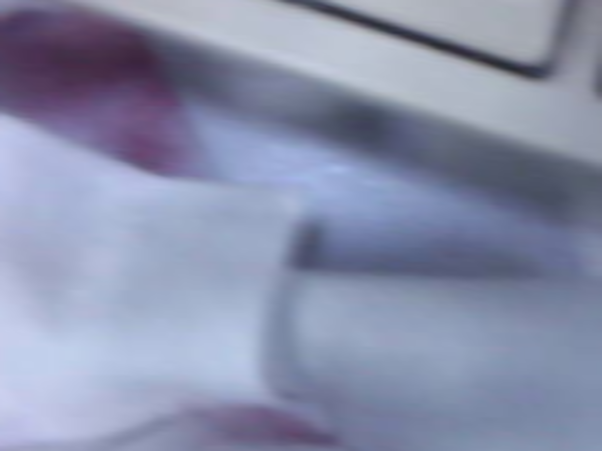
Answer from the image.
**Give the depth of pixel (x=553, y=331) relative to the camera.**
0.096 metres

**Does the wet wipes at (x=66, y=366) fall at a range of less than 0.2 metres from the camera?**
Yes

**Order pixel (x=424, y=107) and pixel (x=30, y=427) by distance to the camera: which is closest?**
Pixel (x=424, y=107)

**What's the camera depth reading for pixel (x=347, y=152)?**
0.102 metres

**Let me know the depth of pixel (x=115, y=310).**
0.101 metres

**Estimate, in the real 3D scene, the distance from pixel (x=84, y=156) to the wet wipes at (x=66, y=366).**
0.026 metres

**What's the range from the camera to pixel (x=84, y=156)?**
0.106 metres

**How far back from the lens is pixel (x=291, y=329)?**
0.099 metres

